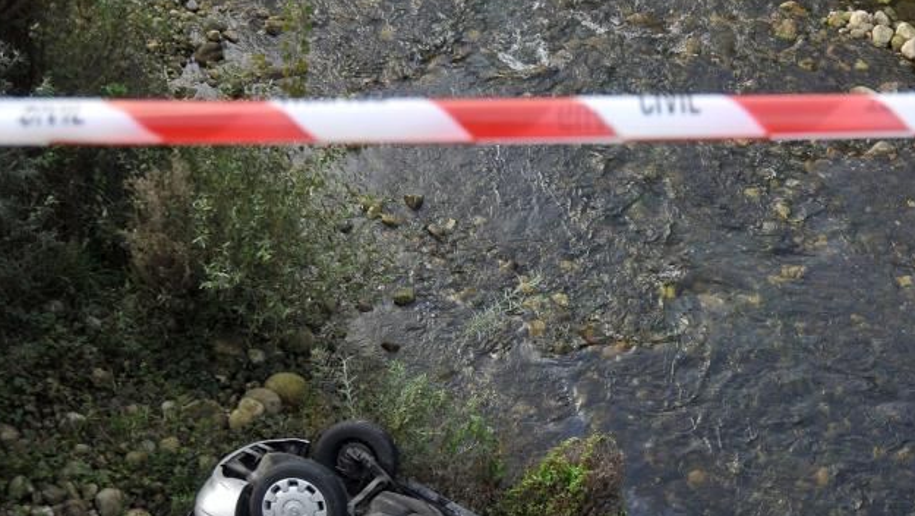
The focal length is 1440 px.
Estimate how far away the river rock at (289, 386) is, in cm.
753.9
